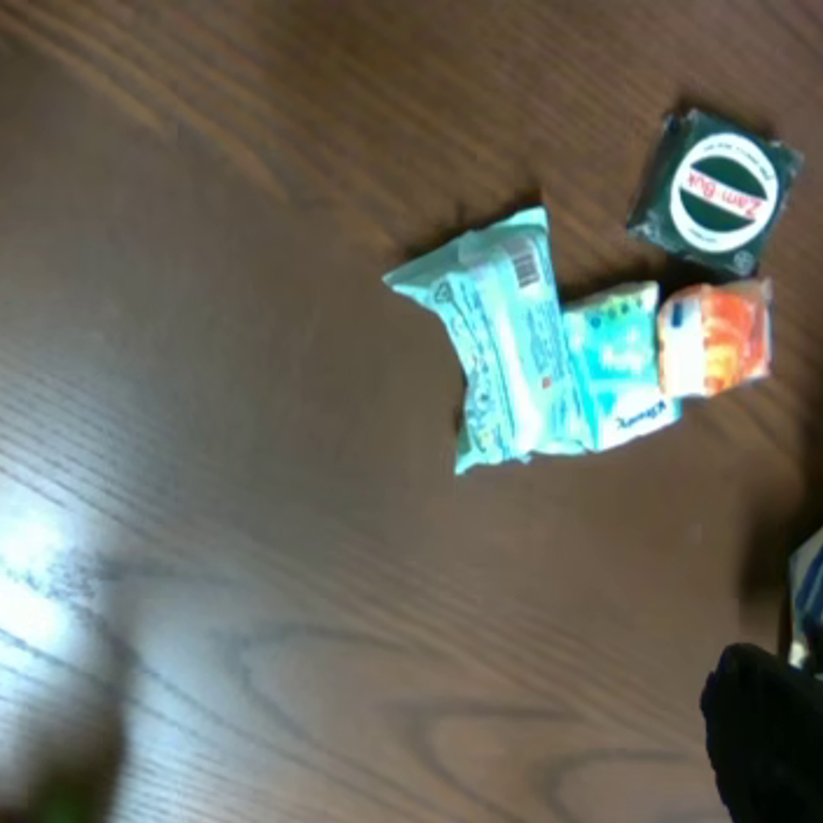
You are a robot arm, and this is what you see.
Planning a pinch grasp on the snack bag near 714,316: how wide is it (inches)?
About 2.2 in
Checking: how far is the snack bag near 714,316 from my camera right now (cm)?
About 35.3 cm
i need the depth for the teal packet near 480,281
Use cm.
About 34.7 cm
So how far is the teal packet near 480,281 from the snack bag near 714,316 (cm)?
About 11.2 cm
